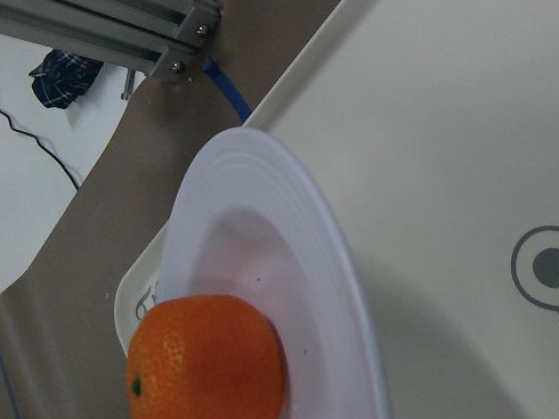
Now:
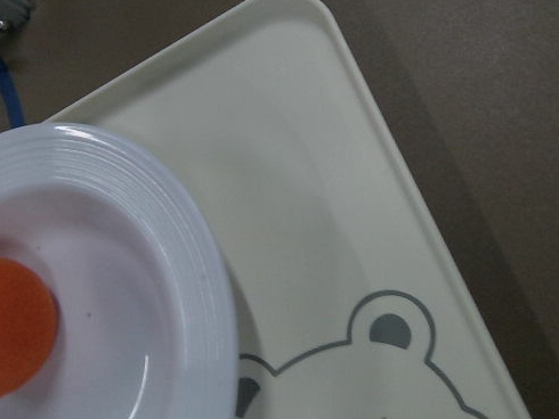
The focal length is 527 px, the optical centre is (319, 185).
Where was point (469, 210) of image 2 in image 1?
out of view
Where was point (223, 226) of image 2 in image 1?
[469, 119]
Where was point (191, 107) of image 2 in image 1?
[397, 27]
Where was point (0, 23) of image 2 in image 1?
[200, 29]
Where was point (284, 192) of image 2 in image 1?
[524, 64]
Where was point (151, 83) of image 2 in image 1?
[351, 21]
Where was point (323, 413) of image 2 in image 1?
out of view
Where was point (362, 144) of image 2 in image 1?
out of view
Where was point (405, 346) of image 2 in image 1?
out of view
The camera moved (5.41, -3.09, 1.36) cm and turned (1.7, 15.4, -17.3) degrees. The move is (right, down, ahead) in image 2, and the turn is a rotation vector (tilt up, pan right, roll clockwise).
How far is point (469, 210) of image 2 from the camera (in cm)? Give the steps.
Same point in image 1: out of view, so can't triangulate
Depth ≈ 21.7 cm
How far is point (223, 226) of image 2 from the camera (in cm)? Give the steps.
Same point in image 1: (469, 119)
Lens distortion: small
With the camera's turn undone = (469, 119) rotated by (-1.7, -15.4, 17.3) degrees = (335, 162)
Disparity in x = 335 − 223 = 112 px
Pixels from centre = 335 − 319 = 16 px
Depth = (focal length × move right − pixels from centre × move ahead) ÷ disparity = (527 × 5.41 − 16 × 1.36) ÷ 112 = (2851.07 − 21.76) ÷ 112 = 2829.31 ÷ 112 = 25.3 cm
